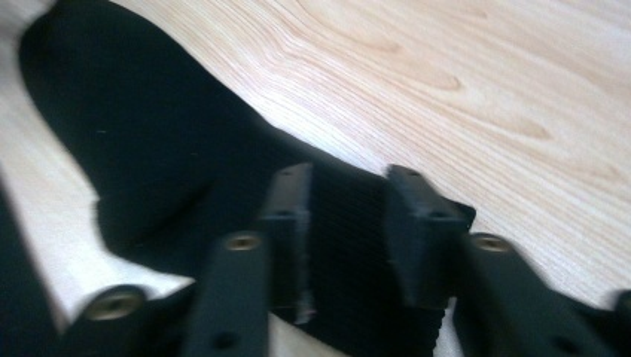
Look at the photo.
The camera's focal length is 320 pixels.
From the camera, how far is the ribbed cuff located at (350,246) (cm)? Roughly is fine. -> Maybe 12 centimeters.
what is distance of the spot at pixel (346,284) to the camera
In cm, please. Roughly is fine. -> 11 centimeters or so.
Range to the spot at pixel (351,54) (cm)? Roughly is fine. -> Roughly 19 centimeters.
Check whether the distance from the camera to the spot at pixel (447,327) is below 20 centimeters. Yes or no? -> yes
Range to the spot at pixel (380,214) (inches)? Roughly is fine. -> Roughly 5 inches from the viewpoint.
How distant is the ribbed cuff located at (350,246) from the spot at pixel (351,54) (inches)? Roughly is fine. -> I get 5 inches.
